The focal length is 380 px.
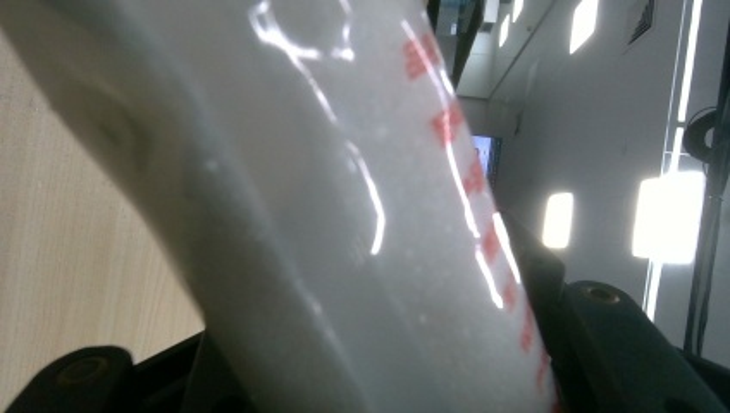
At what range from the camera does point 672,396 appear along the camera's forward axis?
5.4cm
